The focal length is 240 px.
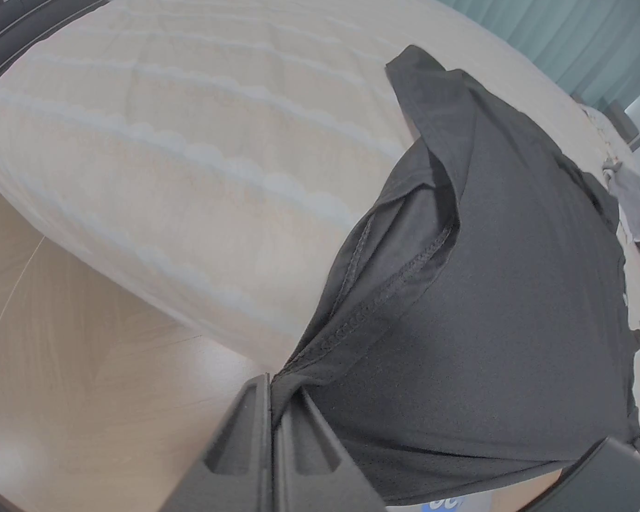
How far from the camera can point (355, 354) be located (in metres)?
0.120

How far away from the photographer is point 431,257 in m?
0.140

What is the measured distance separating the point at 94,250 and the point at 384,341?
0.218 metres

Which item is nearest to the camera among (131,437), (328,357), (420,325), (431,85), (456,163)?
(328,357)

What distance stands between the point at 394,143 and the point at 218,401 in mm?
538

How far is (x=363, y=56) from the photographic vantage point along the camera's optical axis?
227 millimetres

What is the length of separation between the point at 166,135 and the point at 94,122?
0.243 feet

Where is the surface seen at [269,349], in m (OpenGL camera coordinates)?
(-0.030, -0.058, -0.140)

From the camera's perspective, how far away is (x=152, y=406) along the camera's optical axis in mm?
379

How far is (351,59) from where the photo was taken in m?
0.217

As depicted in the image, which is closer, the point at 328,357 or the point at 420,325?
the point at 328,357

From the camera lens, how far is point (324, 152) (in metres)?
0.159

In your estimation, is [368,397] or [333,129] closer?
[368,397]

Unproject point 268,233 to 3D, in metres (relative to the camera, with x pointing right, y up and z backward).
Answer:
(-0.028, 0.012, -0.131)

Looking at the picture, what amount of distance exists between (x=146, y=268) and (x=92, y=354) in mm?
519

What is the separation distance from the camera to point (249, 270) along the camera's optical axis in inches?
4.93

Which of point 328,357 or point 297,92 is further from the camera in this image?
point 297,92

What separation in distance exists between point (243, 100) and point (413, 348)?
206 mm

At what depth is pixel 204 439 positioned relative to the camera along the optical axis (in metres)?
0.391

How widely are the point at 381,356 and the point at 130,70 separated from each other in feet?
1.014

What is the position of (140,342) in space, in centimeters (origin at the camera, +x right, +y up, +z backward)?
(-38.8, -19.5, -41.7)

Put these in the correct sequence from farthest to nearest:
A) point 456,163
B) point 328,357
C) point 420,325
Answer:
point 456,163, point 420,325, point 328,357

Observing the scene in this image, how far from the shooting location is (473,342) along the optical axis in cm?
14.0
